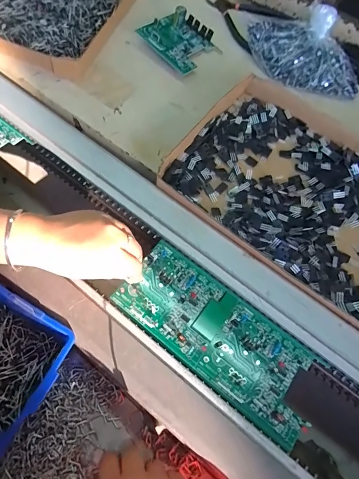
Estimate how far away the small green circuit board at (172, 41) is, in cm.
51.5
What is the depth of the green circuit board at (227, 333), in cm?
34.4
